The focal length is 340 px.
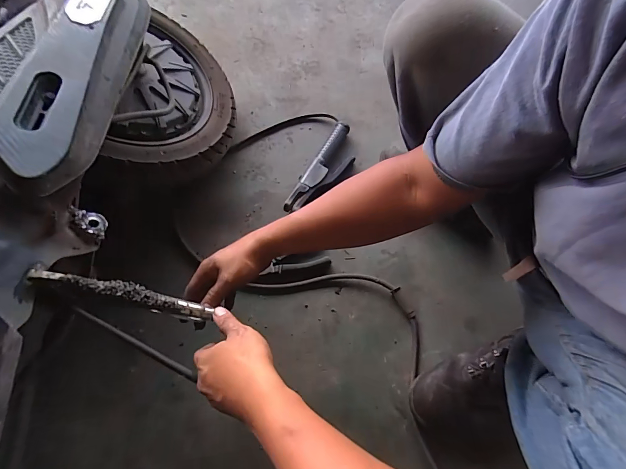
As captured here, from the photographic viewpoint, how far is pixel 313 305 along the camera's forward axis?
66.6 cm

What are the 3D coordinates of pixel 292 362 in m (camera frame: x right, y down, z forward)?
(-0.036, 0.233, 0.622)

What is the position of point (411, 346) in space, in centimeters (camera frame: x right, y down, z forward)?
(18.2, 20.7, 62.8)

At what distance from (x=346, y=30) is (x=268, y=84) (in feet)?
0.948

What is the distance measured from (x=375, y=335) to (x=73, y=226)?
0.513 meters

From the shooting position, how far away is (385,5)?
972 mm

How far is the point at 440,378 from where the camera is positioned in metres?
0.561

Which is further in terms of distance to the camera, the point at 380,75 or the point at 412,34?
the point at 380,75

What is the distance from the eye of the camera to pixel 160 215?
68.7 centimetres

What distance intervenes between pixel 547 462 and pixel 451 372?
27.2 cm

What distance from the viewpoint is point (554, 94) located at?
0.225 metres

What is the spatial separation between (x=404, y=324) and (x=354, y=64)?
2.267 ft

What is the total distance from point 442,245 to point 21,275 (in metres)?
0.668

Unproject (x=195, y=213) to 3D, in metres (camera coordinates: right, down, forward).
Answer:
(-0.249, -0.046, 0.713)

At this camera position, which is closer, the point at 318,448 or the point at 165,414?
the point at 318,448

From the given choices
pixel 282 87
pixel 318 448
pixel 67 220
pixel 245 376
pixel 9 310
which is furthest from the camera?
pixel 282 87

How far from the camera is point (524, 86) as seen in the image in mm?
242

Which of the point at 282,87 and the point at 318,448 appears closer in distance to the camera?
the point at 318,448

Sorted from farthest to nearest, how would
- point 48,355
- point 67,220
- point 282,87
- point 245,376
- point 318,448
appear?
point 282,87
point 48,355
point 67,220
point 245,376
point 318,448

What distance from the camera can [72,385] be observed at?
57.0 cm

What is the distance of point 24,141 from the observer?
0.371m

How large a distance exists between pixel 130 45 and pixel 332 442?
23.62 inches

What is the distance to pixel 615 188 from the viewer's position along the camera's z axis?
8.09 inches
